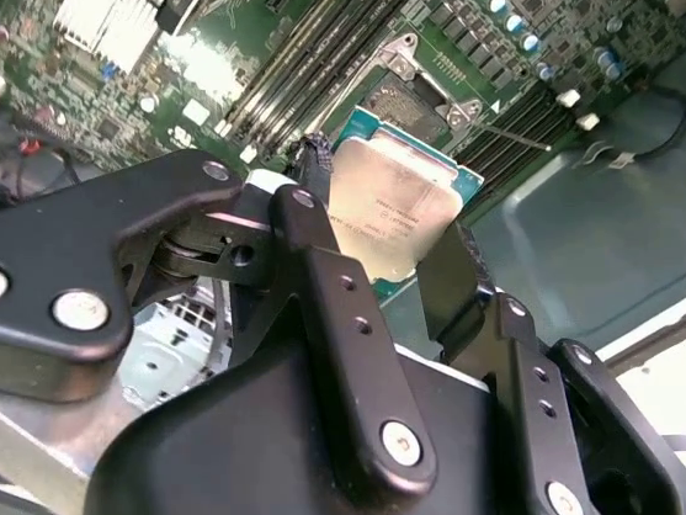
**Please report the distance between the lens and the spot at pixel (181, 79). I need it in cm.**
28.4 centimeters

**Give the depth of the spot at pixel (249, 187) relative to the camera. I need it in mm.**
119 millimeters

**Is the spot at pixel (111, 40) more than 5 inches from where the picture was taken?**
yes

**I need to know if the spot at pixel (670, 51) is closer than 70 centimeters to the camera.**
yes

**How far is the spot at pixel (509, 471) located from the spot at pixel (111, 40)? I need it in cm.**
28.8 centimeters

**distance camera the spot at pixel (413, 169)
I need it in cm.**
14.4 centimeters

